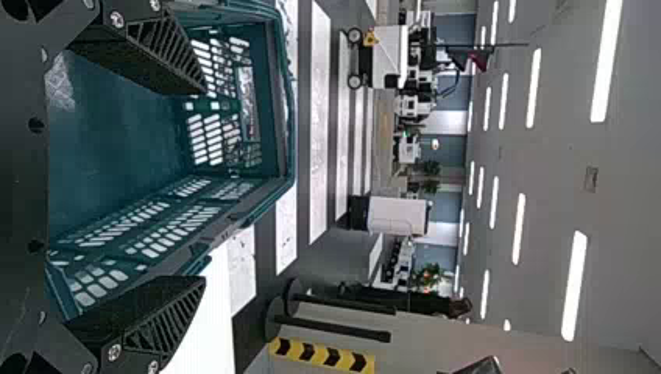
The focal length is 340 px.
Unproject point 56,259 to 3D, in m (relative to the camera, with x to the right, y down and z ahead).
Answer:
(-0.221, 0.060, 0.270)

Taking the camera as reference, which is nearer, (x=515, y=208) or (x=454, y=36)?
(x=515, y=208)

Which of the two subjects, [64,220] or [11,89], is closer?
[11,89]

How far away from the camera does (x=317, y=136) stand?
3.28 m

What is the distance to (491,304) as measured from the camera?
7.33m

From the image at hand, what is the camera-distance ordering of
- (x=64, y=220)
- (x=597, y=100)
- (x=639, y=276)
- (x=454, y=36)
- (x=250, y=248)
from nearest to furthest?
(x=64, y=220), (x=250, y=248), (x=639, y=276), (x=597, y=100), (x=454, y=36)

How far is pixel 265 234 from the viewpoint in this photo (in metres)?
2.37

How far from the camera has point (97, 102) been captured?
0.33m

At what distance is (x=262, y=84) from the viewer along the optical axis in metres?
0.40

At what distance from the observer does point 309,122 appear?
306.6 centimetres

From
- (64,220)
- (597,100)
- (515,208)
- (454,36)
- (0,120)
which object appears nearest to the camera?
(0,120)

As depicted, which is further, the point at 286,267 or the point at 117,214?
the point at 286,267

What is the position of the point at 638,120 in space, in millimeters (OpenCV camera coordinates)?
(2513, -529, 2738)

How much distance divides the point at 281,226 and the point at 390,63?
2.54m

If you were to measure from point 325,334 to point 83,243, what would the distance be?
2.52 m

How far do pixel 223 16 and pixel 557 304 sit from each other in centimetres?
492.2

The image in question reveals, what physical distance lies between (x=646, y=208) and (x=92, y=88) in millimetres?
3479

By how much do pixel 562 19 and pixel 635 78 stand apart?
89.68 inches

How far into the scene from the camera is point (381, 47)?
4.02 metres

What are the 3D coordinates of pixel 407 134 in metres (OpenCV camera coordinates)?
(2.039, -1.344, 8.968)

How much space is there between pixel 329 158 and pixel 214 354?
3.26 meters

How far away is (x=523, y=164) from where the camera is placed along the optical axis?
592.6 centimetres

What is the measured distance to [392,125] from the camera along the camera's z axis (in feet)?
26.00
